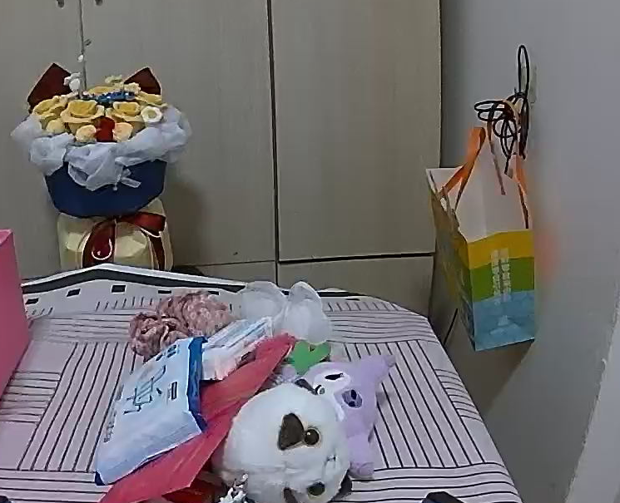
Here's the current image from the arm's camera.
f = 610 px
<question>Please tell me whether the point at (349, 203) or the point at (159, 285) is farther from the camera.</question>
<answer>The point at (349, 203) lies farther out.</answer>
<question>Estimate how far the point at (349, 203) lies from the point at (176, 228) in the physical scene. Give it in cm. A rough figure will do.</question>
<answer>Around 35 cm, point to point.</answer>
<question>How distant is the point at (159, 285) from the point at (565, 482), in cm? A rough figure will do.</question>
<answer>About 61 cm.</answer>
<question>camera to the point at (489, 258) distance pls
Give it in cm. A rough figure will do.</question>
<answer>Looks like 85 cm.</answer>
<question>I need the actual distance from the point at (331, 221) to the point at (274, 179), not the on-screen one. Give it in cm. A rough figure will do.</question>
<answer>Around 15 cm, point to point.</answer>
